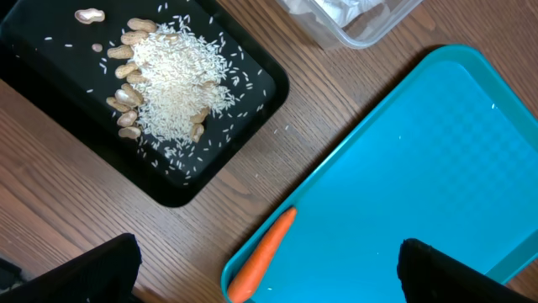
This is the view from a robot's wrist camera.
Side offset from my fingertips to the carrot (inches)? Leave out the unit. Count right as positive.
-1.3
Side offset from my fingertips to the teal tray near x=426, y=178 (inches)? Leave out the unit. Count right as positive.
7.7
With 13 in more along my pointing direction, would I still be short of the carrot?
No
So how far away from us is the teal tray in this picture (inches)? Leave out the unit.
13.3
